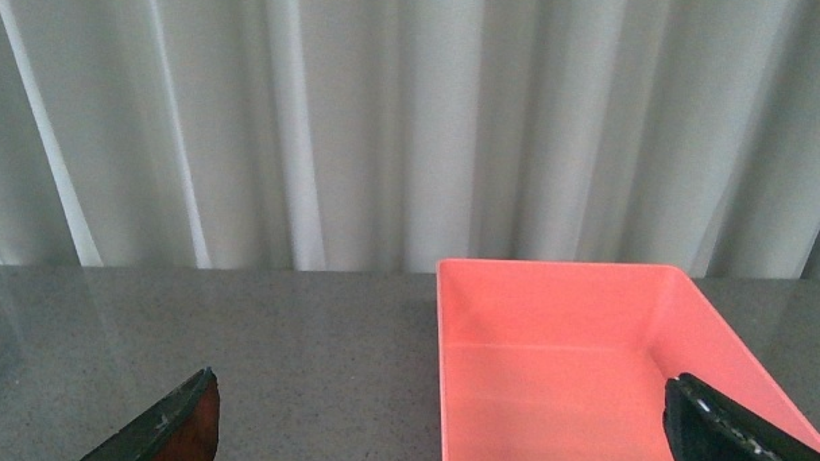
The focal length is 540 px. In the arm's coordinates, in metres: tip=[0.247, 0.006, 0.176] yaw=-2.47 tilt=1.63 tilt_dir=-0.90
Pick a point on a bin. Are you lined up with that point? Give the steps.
Bin: at (564, 407)
Spot straight below the gripper: below the picture
Offset right in the picture: about 0.149 m
Offset up in the picture: about 0.306 m
Picture right, in the arm's axes = (cos(yaw), sin(yaw)) = (cos(-2.47), sin(-2.47)) = (-0.783, -0.622)
Picture up, in the arm's axes = (-sin(yaw), cos(yaw)) = (0.622, -0.783)
Move = offset right * picture right + offset up * picture up = 0.149 * (-0.783, -0.622) + 0.306 * (0.622, -0.783) = (0.074, -0.332) m
Target = tip + move = (0.247, 0.006) + (0.074, -0.332) = (0.321, -0.326) m
Distance to move = sqrt(0.074^2 + (-0.332)^2) = 0.340 m
Lined up (within 0.02 m)? 0.340 >= 0.02, so no
